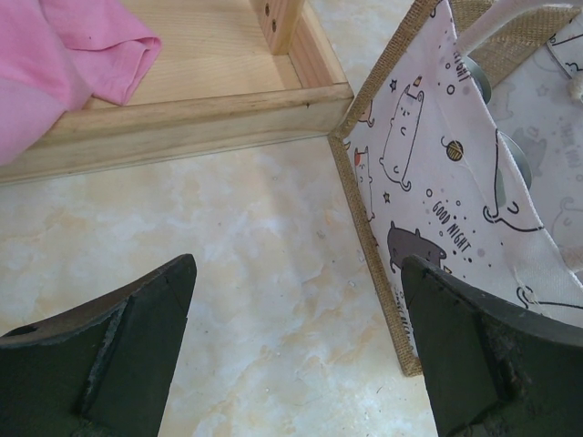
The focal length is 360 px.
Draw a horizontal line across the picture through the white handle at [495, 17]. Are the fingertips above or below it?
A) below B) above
A) below
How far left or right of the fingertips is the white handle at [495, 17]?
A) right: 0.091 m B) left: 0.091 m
A) right: 0.091 m
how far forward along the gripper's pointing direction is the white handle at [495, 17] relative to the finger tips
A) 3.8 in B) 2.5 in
A) 3.8 in
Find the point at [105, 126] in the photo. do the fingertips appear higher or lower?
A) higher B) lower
B) lower
